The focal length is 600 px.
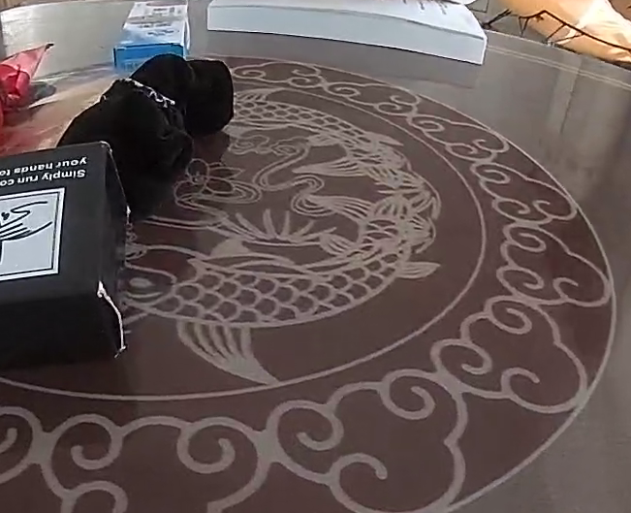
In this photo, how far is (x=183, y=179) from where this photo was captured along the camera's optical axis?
244 millimetres

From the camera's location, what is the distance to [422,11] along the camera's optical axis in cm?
44.5

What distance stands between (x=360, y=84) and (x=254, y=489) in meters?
0.28

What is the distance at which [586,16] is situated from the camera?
1.68 metres

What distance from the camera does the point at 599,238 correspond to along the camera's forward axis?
24.7cm

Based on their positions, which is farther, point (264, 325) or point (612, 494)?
point (264, 325)

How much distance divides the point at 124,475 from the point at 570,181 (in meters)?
0.25

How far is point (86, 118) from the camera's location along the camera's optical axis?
0.690 feet

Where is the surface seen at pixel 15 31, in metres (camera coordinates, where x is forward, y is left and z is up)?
(0.452, 0.252, 0.212)

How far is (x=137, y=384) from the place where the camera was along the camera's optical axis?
0.508ft

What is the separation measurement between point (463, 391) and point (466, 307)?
0.04 meters

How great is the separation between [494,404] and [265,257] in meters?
0.09

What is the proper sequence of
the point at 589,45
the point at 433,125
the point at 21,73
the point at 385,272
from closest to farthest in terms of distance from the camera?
the point at 385,272 → the point at 21,73 → the point at 433,125 → the point at 589,45

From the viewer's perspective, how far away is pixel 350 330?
0.592 feet

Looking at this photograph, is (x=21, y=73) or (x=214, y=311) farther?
(x=21, y=73)

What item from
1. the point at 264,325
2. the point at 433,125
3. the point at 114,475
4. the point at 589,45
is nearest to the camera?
the point at 114,475

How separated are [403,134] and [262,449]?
0.20 metres

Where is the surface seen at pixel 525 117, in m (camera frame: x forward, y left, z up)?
(0.350, -0.129, 0.091)

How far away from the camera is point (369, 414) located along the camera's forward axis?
0.507 feet

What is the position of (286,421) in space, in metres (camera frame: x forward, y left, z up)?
(0.150, 0.007, -0.043)

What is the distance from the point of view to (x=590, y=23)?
5.566ft

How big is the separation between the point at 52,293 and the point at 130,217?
3.38 inches

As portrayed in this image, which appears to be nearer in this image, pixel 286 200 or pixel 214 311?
pixel 214 311
